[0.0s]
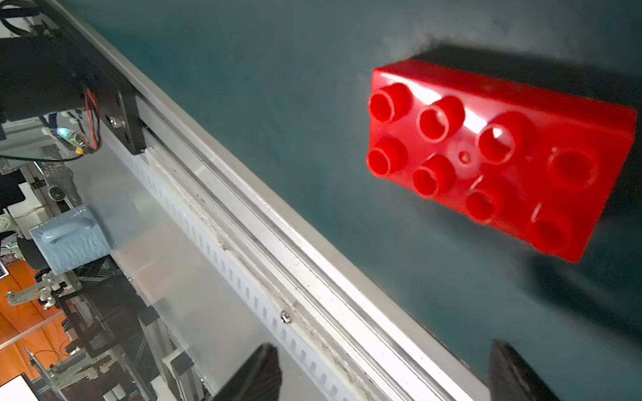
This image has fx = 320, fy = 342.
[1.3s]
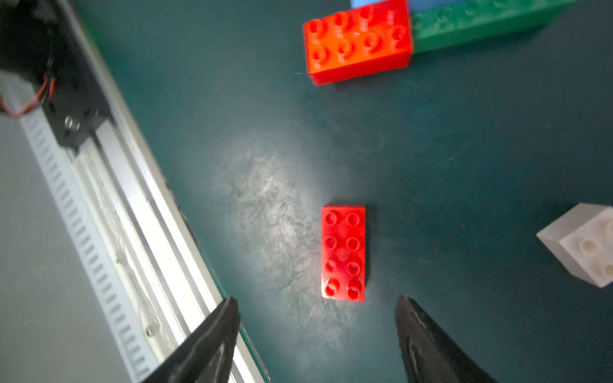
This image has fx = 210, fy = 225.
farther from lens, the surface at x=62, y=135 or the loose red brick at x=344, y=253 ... surface at x=62, y=135
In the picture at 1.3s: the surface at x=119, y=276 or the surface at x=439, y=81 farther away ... surface at x=119, y=276
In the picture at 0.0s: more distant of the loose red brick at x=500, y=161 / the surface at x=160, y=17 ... surface at x=160, y=17
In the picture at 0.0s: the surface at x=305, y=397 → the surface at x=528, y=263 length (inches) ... 9
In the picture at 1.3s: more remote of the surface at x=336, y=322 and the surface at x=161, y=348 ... surface at x=161, y=348
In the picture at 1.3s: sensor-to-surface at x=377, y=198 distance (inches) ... 7
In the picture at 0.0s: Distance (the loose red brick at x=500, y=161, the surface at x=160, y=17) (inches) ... 9
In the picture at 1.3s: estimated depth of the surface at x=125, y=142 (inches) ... 9
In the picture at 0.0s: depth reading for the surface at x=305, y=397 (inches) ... 11
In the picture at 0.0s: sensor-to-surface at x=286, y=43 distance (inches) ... 5
